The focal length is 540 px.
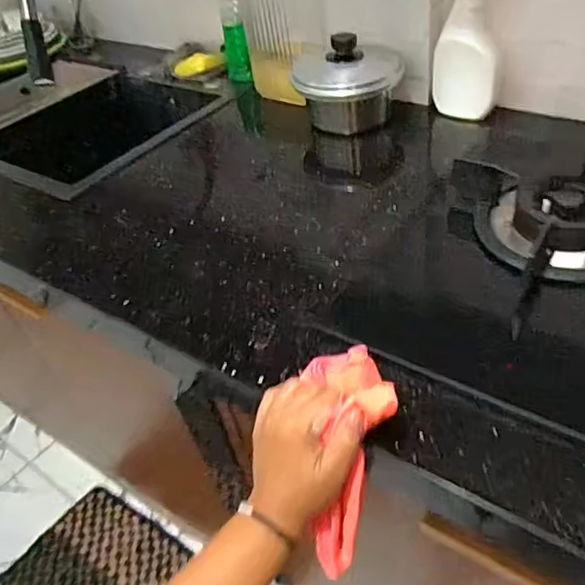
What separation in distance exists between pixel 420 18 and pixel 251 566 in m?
0.816

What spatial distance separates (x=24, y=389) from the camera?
69.19 inches

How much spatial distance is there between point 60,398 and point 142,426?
0.280 metres

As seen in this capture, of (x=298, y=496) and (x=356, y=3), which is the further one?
(x=356, y=3)

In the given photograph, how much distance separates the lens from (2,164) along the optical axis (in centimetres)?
99.6

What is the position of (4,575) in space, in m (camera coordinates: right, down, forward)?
(-0.645, 0.644, 1.321)

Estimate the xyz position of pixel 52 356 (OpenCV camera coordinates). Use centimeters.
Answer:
(-73.0, 19.7, 176.9)

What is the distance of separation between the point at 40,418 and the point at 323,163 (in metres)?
1.363

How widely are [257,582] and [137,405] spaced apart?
160.3cm

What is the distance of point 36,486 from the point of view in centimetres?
150.7

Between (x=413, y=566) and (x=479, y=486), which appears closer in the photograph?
(x=479, y=486)

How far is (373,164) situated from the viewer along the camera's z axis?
34.32 inches

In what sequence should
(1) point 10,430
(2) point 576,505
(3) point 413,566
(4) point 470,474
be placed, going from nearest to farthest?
(2) point 576,505
(4) point 470,474
(3) point 413,566
(1) point 10,430

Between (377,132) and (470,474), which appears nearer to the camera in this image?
(470,474)

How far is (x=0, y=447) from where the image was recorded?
1.595 meters

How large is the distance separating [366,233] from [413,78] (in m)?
0.387

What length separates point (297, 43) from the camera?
2.802ft

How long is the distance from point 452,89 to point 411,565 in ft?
3.040

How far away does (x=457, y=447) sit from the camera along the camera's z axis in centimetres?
42.7

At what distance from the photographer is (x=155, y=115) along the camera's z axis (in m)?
1.131

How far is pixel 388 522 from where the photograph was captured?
3.769 feet

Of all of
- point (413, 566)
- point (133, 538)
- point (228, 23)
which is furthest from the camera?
point (133, 538)

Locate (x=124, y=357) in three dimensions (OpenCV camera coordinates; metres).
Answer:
(-0.540, 0.212, 1.855)
